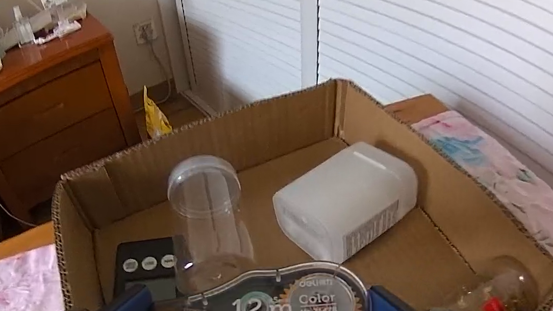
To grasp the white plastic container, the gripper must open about 0.06 metres.
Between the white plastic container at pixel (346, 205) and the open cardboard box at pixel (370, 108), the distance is 0.10 metres.
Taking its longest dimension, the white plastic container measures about 0.09 metres.
